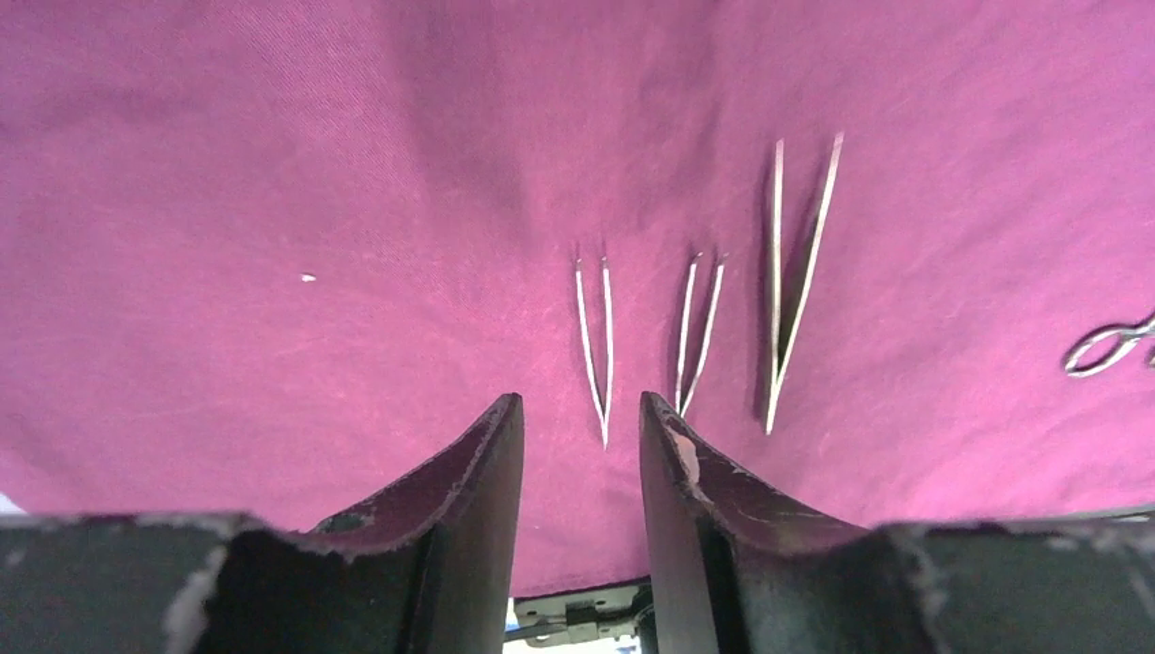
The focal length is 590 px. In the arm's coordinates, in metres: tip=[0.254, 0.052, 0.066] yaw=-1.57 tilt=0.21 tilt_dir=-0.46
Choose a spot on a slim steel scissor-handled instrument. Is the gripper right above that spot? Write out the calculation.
Slim steel scissor-handled instrument: pixel (1117, 333)
Spot straight below the gripper: (563, 277)
Error right in the picture ≈ 0.232 m
Error up in the picture ≈ -0.049 m
Picture right, in the arm's axes = (cos(yaw), sin(yaw)) = (cos(-1.57), sin(-1.57)) = (0.001, -1.000)
Picture up, in the arm's axes = (-sin(yaw), cos(yaw)) = (1.000, 0.001)
Move = error right × picture right + error up × picture up = 0.232 × (0.001, -1.000) + (-0.049) × (1.000, 0.001) = (-0.049, -0.232) m
Goal = tip + move = (0.254, 0.052) + (-0.049, -0.232) = (0.205, -0.180) m
Distance to move = √((-0.049)² + (-0.232)²) = 0.237 m
Lined up (within 0.02 m)? 0.237 ≥ 0.02, so no
